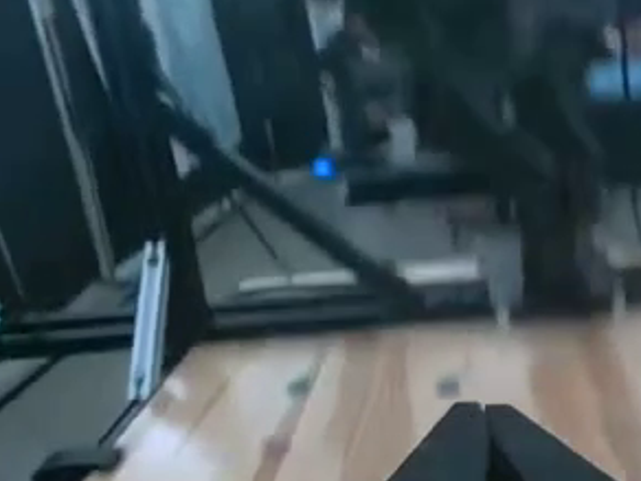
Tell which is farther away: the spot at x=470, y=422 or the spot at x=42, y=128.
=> spot at x=42, y=128
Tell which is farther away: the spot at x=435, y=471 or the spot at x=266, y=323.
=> spot at x=266, y=323
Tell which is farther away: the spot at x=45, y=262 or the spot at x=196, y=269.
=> spot at x=45, y=262
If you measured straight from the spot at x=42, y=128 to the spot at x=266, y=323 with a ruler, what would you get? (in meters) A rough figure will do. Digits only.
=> 2.74
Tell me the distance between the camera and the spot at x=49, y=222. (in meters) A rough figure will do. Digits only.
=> 3.20
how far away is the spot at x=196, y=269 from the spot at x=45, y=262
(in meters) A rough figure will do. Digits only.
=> 2.67
